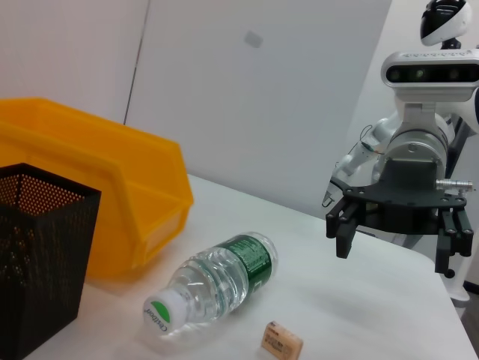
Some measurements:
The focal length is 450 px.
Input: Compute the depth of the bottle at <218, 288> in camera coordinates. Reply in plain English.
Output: Seen from the camera, the bottle at <218, 288> lies at a depth of 0.397 m.
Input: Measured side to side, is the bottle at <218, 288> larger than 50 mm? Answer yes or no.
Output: Yes.
